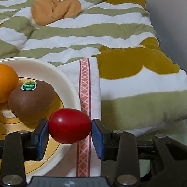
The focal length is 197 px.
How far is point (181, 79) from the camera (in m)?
0.393
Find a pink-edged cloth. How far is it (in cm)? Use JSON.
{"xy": [87, 83], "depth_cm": 29.6}
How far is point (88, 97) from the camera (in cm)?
27.4
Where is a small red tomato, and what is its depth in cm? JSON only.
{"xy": [70, 125], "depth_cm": 13.1}
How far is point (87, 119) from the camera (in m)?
0.137
